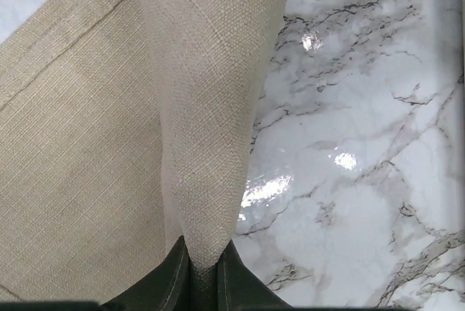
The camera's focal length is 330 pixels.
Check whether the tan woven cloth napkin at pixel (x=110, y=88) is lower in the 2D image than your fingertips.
No.
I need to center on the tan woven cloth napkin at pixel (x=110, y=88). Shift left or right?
Left.
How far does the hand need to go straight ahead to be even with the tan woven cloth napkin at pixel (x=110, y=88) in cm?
6.2 centimetres.
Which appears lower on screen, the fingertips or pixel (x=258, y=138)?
The fingertips.
